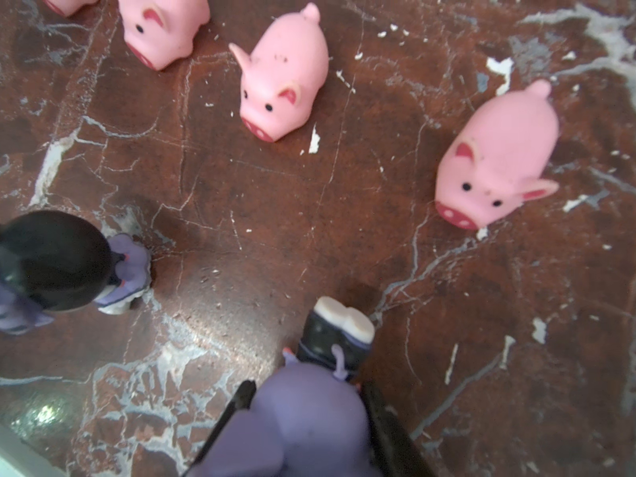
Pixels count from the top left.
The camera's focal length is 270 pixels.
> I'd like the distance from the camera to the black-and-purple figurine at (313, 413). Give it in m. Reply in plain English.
Depth: 0.070 m.
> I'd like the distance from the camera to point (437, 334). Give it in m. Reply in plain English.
Depth: 0.113 m.
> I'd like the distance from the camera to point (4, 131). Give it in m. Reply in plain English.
Depth: 0.142 m.
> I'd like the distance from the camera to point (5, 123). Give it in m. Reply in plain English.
Depth: 0.143 m.
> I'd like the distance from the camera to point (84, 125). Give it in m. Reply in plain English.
Depth: 0.138 m.
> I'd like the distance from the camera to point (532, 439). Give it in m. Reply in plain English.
Depth: 0.106 m.
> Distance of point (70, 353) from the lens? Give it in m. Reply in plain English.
That's 0.124 m.
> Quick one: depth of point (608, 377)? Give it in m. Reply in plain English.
It's 0.107 m away.
